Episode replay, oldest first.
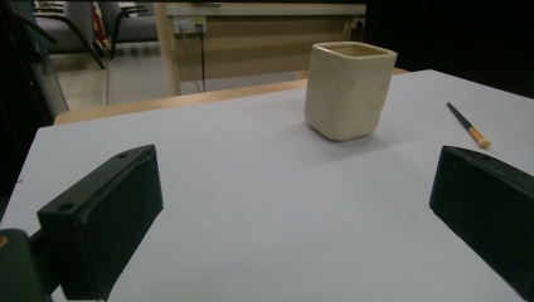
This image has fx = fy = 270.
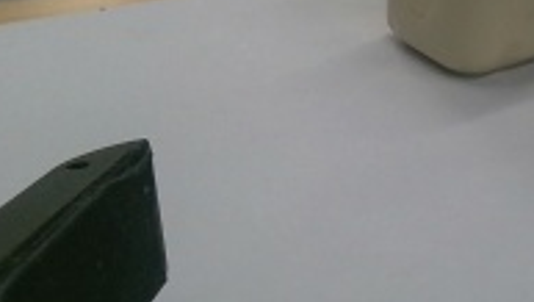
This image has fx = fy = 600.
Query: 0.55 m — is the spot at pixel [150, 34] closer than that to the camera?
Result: Yes.
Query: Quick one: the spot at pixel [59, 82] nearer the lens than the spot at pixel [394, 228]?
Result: No.
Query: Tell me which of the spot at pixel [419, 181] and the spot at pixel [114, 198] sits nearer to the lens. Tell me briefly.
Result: Pretty sure it's the spot at pixel [114, 198].
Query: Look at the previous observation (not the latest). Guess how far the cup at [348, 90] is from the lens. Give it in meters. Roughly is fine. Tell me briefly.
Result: Depth: 0.3 m.
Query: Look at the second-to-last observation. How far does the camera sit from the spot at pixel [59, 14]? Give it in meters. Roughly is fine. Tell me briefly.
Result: 2.7 m from the camera.
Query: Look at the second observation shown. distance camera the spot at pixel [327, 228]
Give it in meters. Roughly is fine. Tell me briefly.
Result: Approximately 0.2 m.
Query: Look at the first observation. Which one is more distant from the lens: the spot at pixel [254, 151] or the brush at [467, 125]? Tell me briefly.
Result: The brush at [467, 125] is more distant.
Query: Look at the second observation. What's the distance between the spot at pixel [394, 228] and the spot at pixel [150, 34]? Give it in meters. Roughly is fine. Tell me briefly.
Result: Roughly 0.2 m in a straight line.
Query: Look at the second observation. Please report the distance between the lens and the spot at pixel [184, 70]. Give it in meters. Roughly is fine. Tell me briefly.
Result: It's about 0.3 m away.
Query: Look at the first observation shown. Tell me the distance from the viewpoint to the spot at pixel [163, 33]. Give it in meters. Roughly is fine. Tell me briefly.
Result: 1.6 m from the camera.
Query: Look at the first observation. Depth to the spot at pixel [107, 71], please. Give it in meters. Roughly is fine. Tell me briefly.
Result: I'd say 2.9 m.
